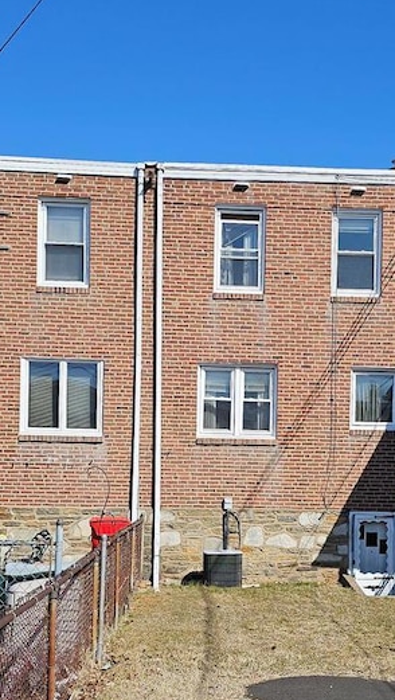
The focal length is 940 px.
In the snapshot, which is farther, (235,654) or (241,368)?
(241,368)

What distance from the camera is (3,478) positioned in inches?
675

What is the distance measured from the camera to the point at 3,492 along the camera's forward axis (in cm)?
1711

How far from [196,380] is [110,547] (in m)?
6.65

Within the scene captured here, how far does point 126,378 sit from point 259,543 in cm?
391

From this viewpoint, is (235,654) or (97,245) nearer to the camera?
(235,654)

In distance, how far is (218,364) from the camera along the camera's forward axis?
57.9 ft

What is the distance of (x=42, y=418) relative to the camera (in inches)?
692

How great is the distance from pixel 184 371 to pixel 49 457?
9.65ft

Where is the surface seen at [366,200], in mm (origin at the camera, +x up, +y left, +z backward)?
(2757, -3171, -17934)

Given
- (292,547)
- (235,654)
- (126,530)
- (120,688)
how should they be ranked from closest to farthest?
(120,688) → (235,654) → (126,530) → (292,547)

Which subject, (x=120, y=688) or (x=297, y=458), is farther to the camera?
(x=297, y=458)

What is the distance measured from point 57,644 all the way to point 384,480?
10762mm

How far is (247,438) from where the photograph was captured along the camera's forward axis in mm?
17390

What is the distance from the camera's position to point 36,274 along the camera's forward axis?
17901 millimetres

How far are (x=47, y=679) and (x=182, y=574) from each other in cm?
1034

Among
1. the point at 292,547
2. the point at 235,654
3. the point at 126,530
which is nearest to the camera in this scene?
the point at 235,654

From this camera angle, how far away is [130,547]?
48.1ft

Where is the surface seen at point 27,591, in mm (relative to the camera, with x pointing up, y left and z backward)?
(-3069, 2167, -11819)

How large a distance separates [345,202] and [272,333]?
111 inches

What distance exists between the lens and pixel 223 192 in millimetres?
18010

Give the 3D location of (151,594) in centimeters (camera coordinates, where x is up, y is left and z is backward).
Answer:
(-418, 81, -1579)

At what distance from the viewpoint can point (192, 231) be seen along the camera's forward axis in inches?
704
